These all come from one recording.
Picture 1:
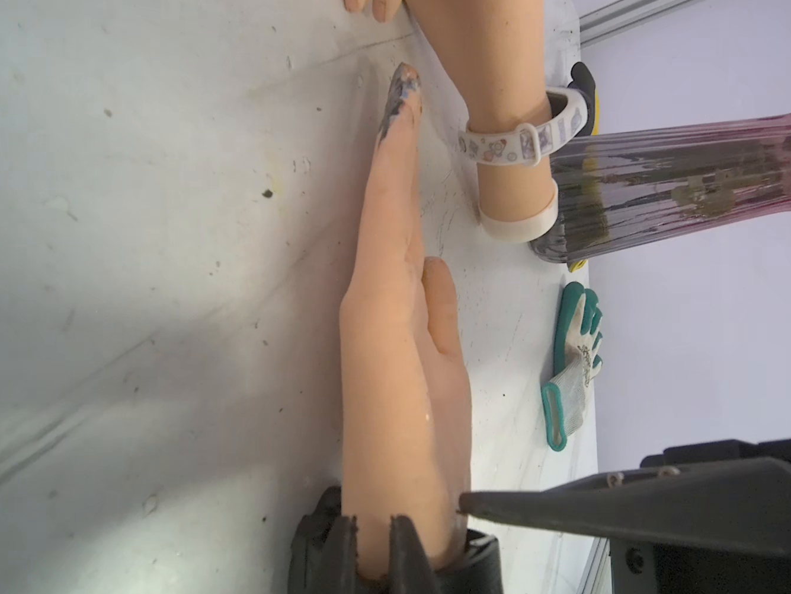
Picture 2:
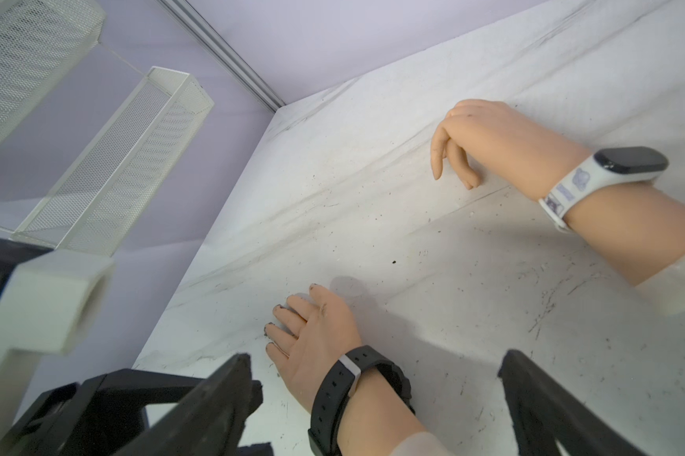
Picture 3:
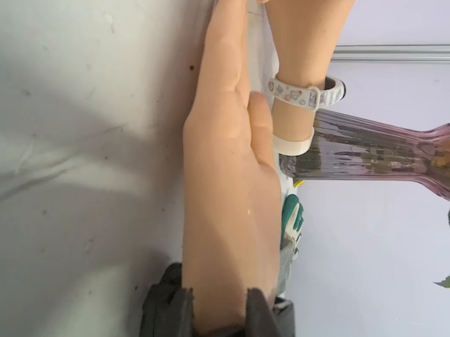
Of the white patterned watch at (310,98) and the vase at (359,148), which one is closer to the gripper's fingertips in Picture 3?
The white patterned watch
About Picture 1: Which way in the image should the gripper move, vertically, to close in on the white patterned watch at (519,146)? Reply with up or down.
Up
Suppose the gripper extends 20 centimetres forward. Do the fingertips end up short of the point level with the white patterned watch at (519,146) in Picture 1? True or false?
False
